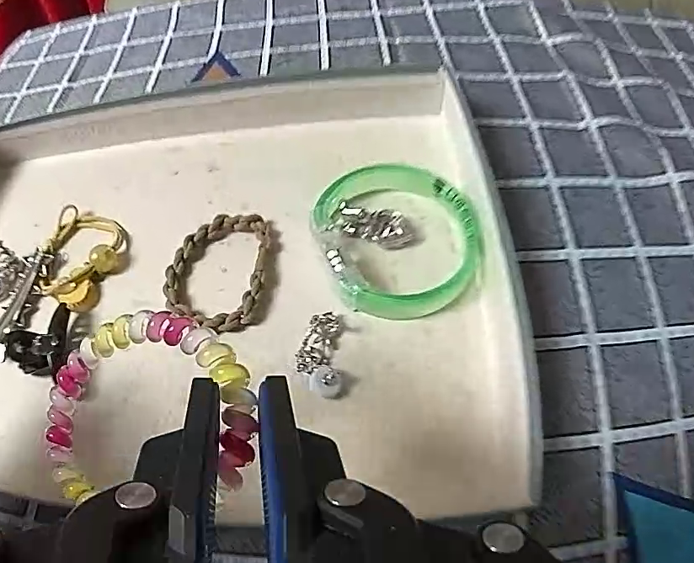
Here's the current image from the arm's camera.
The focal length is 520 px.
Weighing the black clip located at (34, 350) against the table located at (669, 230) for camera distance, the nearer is the black clip.
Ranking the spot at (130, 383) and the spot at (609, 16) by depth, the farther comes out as the spot at (609, 16).
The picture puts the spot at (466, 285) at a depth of 22.1 cm.
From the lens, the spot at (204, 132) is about 27.5 cm away.
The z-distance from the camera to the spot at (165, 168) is 26.5 cm.
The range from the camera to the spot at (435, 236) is 23.6 cm.
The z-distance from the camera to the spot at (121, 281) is 22.8 cm.
